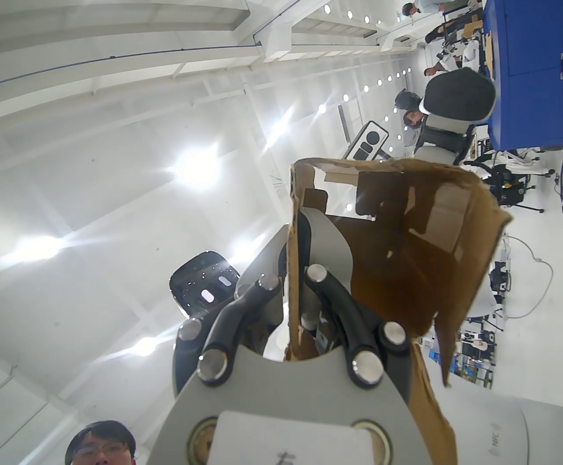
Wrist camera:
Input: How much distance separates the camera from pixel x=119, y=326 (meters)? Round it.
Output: 3.02 meters
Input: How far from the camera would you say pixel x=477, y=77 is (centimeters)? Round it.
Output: 17 centimeters
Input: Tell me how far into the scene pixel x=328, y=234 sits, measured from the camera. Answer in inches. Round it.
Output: 4 inches
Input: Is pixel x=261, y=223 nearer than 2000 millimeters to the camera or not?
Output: no
